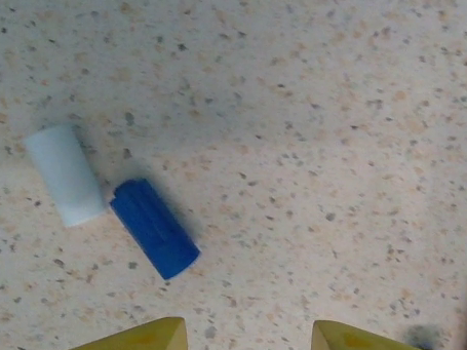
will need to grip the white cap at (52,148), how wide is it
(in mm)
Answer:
14 mm
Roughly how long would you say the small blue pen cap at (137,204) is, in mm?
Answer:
35 mm
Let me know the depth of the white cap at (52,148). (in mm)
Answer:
125 mm
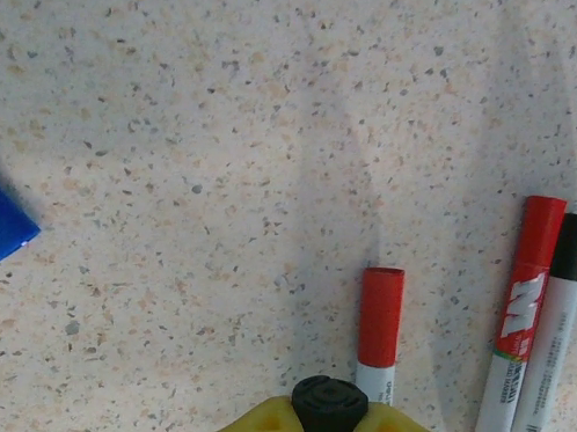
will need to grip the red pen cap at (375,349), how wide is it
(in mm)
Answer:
16 mm
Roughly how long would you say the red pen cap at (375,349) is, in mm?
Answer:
39 mm
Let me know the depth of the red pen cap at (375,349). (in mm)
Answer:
178 mm
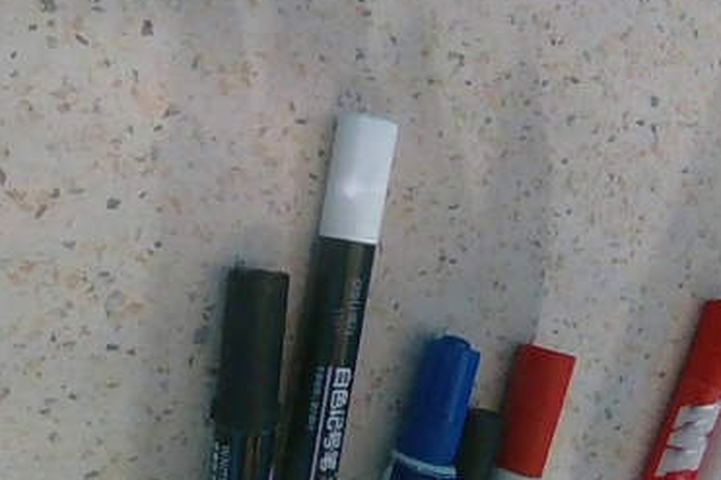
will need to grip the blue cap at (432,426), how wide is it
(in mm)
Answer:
15 mm
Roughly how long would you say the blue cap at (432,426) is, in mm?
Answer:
35 mm
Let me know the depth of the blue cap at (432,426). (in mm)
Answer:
204 mm
